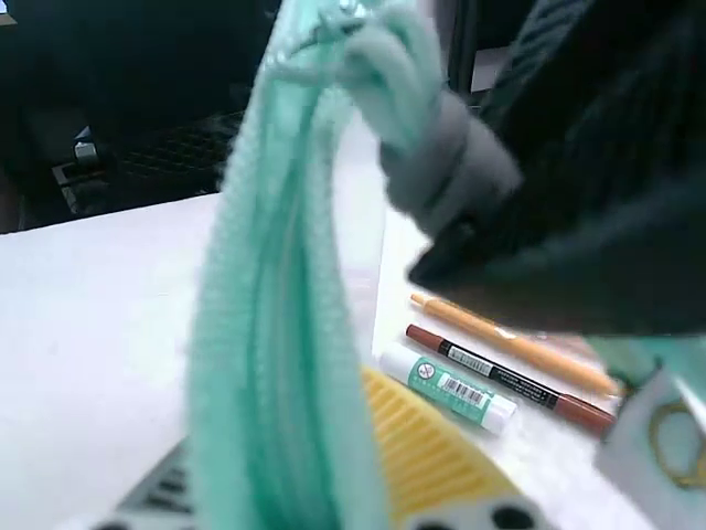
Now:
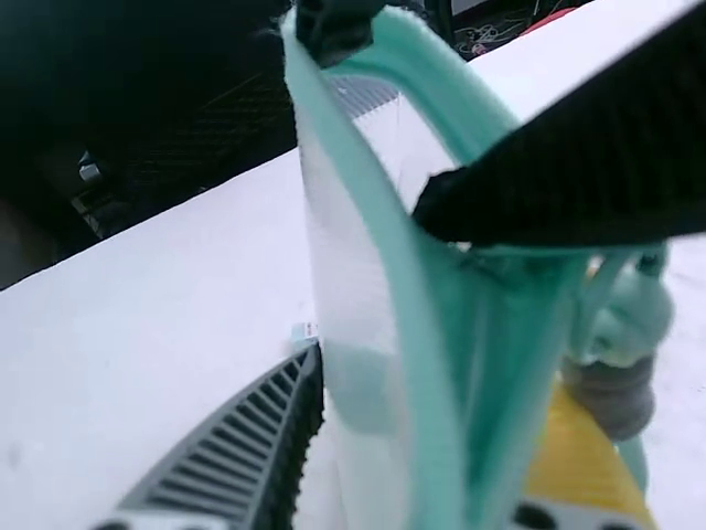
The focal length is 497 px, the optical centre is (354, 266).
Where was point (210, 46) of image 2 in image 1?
[239, 61]
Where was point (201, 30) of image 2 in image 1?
[235, 43]
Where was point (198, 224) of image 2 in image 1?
[181, 227]
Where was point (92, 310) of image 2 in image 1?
[44, 288]
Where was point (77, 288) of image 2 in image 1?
[36, 261]
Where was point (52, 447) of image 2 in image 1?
out of view
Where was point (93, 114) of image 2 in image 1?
[104, 92]
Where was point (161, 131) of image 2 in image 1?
[168, 128]
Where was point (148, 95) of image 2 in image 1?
[165, 89]
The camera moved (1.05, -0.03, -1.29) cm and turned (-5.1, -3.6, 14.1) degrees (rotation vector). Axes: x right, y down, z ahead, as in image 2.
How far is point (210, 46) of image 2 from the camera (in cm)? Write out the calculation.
In image 1: (239, 61)
Lens distortion: small
Corrected for the turn = (239, 61) rotated by (5.1, 3.6, -14.1) degrees = (215, 43)
Disparity in x = 215 − 210 = 5 px, too small to triangulate
Estimated depth ≈ 69.1 cm
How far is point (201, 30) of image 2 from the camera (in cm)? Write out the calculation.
In image 1: (235, 43)
Lens distortion: small
Corrected for the turn = (235, 43) rotated by (5.1, 3.6, -14.1) degrees = (206, 26)
Disparity in x = 206 − 201 = 5 px, too small to triangulate
Estimated depth ≈ 67.3 cm
